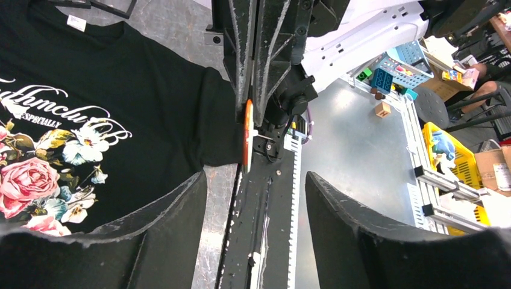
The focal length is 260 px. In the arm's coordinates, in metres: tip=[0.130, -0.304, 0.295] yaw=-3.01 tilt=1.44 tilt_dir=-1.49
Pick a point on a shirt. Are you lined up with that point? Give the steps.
Shirt: at (117, 123)
Where the gripper would land if lowered straight down: (176, 253)
Error right in the image ~ -0.123 m
Error up in the image ~ 0.186 m
Image right, in the arm's axes = (cos(yaw), sin(yaw)) = (cos(-3.01), sin(-3.01)) = (-0.991, -0.131)
Image up, in the arm's axes = (-sin(yaw), cos(yaw)) = (0.131, -0.991)
Move = error right * image right + error up * image up = -0.123 * (-0.991, -0.131) + 0.186 * (0.131, -0.991) = (0.146, -0.168) m
New position = tip + move = (0.130, -0.304) + (0.146, -0.168) = (0.276, -0.472) m
Length of the move = sqrt(0.146**2 + (-0.168)**2) = 0.223 m
Lined up (within 0.02 m)? 0.223 >= 0.02, so no
